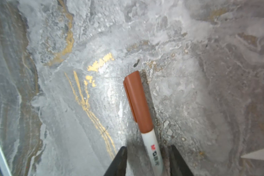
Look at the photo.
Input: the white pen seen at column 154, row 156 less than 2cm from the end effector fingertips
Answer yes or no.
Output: yes
